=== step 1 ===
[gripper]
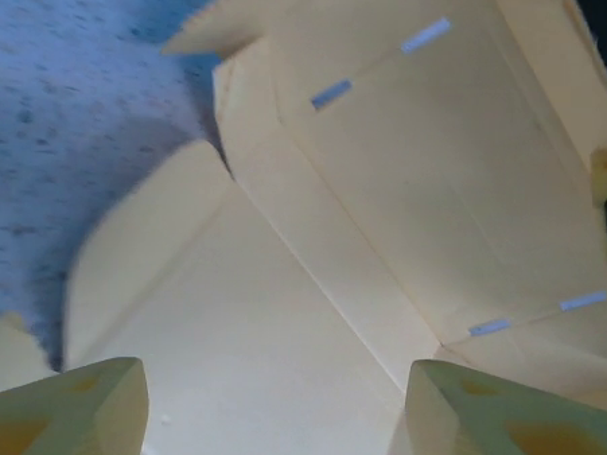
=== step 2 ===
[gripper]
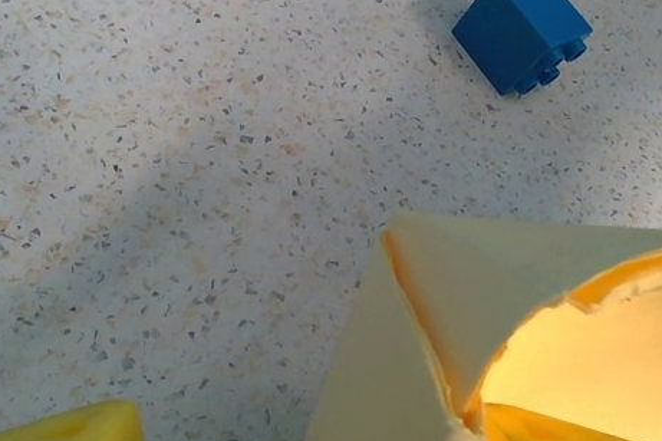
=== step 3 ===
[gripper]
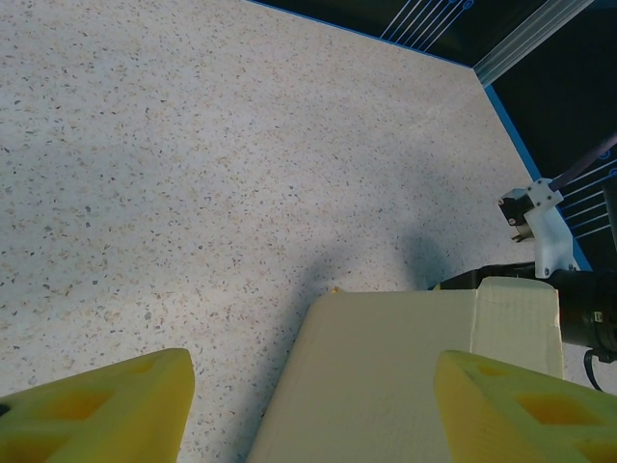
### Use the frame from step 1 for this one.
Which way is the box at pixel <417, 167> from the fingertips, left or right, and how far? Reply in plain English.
Looks like 2.4 inches right.

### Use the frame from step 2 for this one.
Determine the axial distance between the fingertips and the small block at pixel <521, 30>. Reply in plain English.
Around 6.7 inches to go.

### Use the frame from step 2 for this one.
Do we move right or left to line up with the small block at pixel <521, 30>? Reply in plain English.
I'm going with right.

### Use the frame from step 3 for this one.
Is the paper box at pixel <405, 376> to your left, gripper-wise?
no

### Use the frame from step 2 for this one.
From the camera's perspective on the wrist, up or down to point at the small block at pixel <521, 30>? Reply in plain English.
Up, in the camera frame.

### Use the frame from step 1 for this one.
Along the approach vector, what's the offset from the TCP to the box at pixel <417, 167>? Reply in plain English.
About 5.6 inches, forward only.

